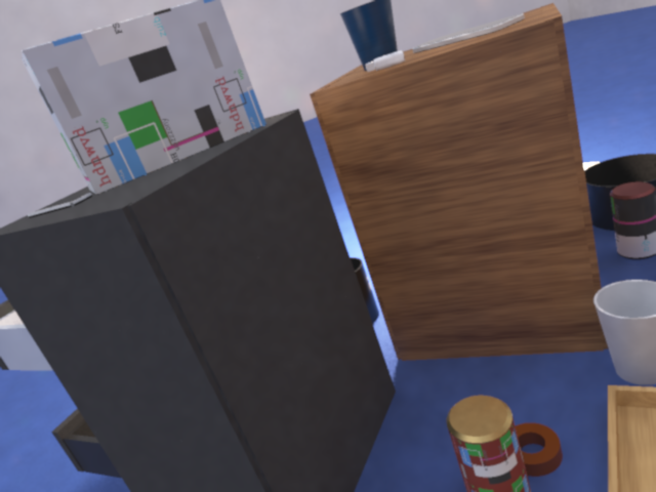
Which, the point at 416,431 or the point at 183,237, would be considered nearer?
the point at 183,237

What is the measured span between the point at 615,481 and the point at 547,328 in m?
0.25

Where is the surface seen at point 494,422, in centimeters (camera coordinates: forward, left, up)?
(50.3, -16.5, -17.5)

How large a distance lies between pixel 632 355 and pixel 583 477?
16.5 cm

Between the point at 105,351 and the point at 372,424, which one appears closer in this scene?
the point at 105,351

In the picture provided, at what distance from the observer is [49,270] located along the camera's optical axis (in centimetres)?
46.2

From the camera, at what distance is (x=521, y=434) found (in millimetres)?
610

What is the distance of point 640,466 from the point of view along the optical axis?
542 millimetres

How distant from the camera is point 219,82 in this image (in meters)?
0.55

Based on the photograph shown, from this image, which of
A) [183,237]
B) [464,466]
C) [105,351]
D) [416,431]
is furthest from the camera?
[416,431]

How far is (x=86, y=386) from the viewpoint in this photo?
53.6cm

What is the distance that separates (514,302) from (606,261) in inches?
11.88

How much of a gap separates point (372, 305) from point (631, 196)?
481 mm

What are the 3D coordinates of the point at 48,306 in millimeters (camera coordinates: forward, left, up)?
(492, 270, -59)

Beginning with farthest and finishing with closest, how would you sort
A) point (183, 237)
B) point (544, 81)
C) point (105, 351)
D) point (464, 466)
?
point (544, 81) > point (464, 466) > point (105, 351) > point (183, 237)

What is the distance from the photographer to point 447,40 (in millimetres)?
691

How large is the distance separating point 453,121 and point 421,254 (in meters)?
0.20

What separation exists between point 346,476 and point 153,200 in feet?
1.37

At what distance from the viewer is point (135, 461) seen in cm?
57.2

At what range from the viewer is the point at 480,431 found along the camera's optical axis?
50.0 centimetres

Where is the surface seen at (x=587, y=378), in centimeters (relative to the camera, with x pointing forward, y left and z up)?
(68.0, -34.7, -17.7)

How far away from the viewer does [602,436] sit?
594mm
